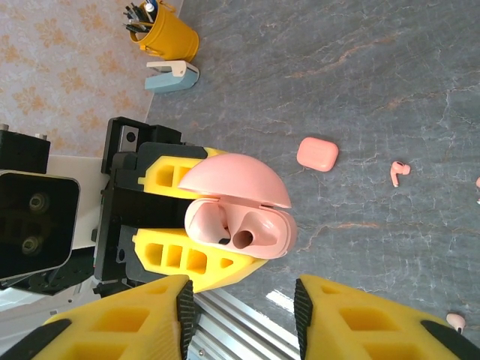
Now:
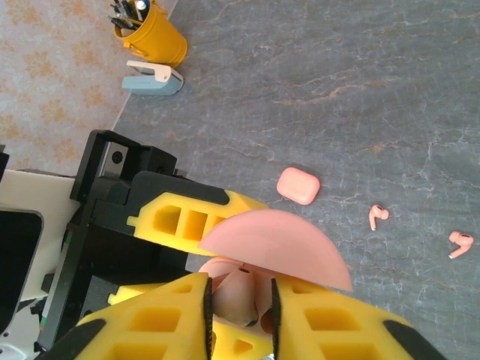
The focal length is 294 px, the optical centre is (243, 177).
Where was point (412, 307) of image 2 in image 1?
[443, 258]
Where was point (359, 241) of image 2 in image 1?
[383, 200]
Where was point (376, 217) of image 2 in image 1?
[397, 174]
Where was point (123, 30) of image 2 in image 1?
[137, 34]
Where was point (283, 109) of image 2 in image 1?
[296, 83]
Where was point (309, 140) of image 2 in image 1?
[323, 108]
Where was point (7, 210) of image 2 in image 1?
[46, 177]
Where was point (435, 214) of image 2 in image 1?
[459, 162]
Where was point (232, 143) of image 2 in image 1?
[251, 123]
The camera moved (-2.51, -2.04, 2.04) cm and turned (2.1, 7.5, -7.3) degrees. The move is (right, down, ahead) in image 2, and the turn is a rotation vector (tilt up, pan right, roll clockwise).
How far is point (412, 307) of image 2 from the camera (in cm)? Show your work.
In image 1: (443, 258)
Lens distortion: small
Without the rotation = (443, 258) rotated by (-2.1, -7.5, 7.3) degrees = (382, 284)
Disparity in x = 382 - 412 = -30 px
Pixels from centre = 382 - 243 = 139 px
Depth = (focal length * move right - pixels from centre * move ahead) / disparity = (294 * (-2.51) - 139 * 2.04) / (-30) = (-737.94 - 283.56) / (-30) = -1021.5 / (-30) = 34.0 cm
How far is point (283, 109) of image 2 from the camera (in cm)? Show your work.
In image 1: (296, 83)
Lens distortion: small
Without the rotation = (296, 83) rotated by (-2.1, -7.5, 7.3) degrees = (267, 101)
Disparity in x = 267 - 283 = -16 px
Pixels from centre = 267 - 243 = 24 px
Depth = (focal length * move right - pixels from centre * move ahead) / disparity = (294 * (-2.51) - 24 * 2.04) / (-16) = (-737.94 - 48.96) / (-16) = -786.9 / (-16) = 49.2 cm
